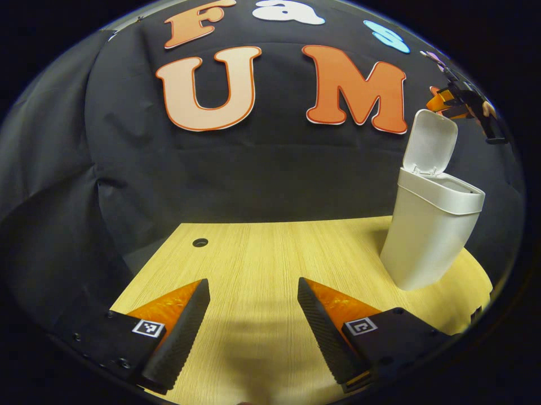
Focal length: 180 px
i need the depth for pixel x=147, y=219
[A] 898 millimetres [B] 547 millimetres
B
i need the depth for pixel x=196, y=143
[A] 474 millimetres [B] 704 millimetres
A
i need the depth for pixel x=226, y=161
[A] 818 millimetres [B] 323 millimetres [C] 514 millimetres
C
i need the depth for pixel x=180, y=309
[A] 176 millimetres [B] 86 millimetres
B
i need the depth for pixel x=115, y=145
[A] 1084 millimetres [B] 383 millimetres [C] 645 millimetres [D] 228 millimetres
B
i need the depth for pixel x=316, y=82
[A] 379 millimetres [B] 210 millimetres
A
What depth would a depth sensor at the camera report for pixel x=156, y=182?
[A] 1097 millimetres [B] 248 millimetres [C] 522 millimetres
C
